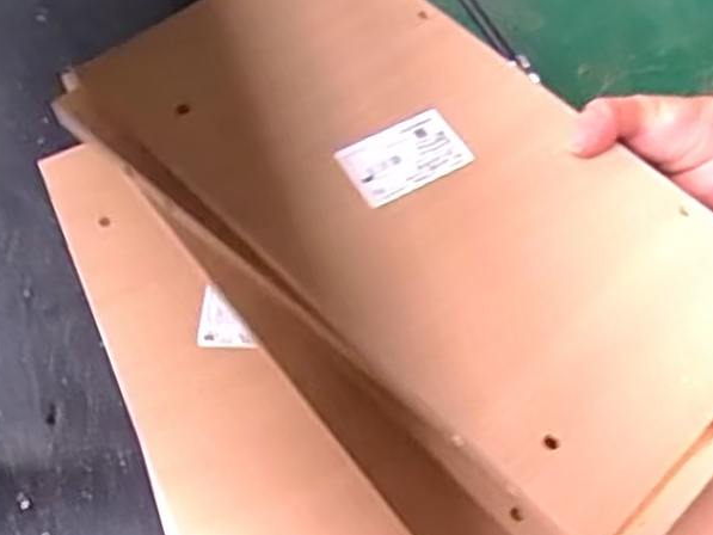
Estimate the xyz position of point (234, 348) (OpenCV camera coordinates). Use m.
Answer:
(-0.067, 0.046, 0.496)

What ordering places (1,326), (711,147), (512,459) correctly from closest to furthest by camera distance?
(512,459) → (711,147) → (1,326)

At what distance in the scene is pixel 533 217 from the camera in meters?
0.407

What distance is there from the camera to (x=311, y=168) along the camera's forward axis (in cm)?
43.7

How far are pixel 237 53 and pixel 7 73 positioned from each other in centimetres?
23.3

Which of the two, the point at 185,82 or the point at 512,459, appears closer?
the point at 512,459

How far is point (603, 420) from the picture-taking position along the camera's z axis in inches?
13.88

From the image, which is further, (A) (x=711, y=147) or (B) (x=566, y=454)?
(A) (x=711, y=147)

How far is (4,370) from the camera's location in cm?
55.2

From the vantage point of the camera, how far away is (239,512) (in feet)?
1.497

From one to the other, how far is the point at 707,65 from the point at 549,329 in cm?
124.9

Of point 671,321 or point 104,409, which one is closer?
point 671,321

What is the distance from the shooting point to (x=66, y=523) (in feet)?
1.650

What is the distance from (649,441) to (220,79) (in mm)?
291

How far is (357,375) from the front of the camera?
399 millimetres

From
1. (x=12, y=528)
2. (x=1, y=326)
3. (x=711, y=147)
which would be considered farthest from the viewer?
(x=1, y=326)

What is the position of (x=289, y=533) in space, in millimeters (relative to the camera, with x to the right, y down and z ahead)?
(-34, 140, 448)

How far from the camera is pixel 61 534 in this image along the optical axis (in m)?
0.501

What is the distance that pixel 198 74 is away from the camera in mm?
468

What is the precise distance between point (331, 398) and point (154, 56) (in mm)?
211

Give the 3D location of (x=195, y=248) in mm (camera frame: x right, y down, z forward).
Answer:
(-83, -9, 464)

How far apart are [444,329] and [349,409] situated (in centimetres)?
6.2

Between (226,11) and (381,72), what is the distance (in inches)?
3.71
